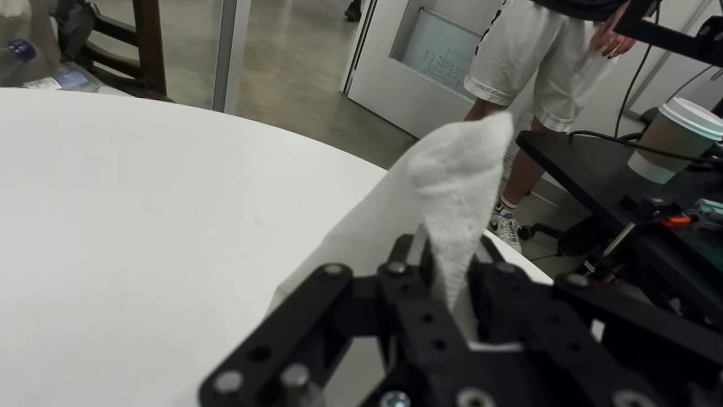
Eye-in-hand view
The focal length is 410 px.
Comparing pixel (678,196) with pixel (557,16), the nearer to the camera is pixel (678,196).
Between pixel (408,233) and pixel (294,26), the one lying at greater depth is pixel (294,26).
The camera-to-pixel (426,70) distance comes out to 230 cm.
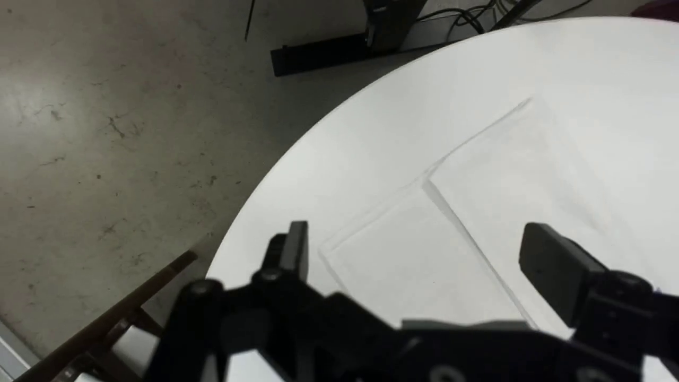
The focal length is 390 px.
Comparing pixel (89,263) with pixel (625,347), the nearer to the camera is pixel (625,347).
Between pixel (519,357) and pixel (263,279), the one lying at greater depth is pixel (263,279).
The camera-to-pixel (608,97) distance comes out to 41 cm.
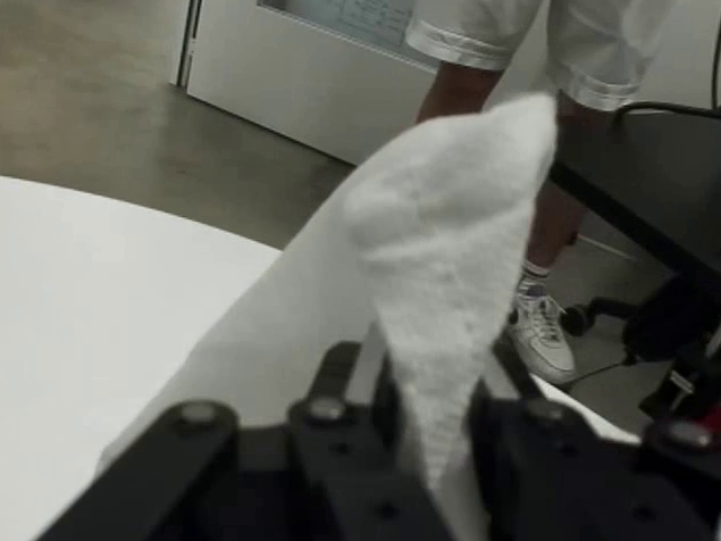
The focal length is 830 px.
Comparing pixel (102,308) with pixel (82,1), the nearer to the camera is pixel (102,308).
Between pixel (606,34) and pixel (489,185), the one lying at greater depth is pixel (606,34).
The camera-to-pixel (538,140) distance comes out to 15 cm.
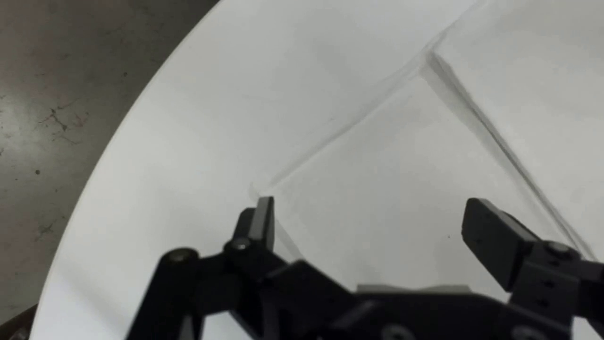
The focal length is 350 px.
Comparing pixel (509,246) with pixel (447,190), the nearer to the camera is pixel (509,246).
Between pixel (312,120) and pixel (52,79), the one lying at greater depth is pixel (52,79).
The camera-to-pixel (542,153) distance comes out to 22 cm.
